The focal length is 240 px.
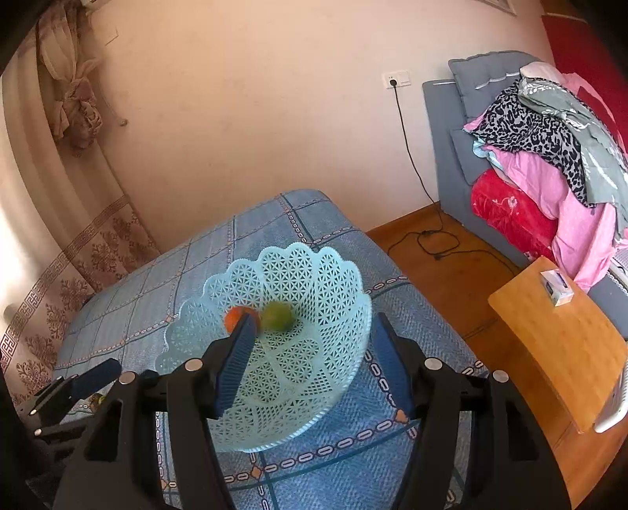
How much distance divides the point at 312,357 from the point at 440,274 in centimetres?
110.9

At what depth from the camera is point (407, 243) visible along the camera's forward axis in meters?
1.355

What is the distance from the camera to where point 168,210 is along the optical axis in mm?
1069

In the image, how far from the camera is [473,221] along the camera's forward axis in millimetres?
1170

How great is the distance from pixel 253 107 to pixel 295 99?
0.649 ft

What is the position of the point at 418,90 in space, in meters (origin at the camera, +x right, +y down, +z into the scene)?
(0.607, -0.947, 1.020)

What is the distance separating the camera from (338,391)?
4.88 inches

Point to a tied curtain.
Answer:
(71, 98)

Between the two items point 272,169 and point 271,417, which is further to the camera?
point 272,169

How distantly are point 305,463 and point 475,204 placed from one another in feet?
4.447

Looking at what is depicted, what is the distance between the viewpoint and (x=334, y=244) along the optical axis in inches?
13.14

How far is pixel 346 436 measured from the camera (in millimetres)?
142

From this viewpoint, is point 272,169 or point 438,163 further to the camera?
point 438,163

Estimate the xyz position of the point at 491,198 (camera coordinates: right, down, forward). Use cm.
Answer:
(89.6, -29.3, 92.9)

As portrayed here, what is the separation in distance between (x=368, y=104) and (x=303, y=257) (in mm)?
1149

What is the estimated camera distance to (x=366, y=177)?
1.253 m

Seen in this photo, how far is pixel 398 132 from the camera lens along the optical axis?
1147 mm
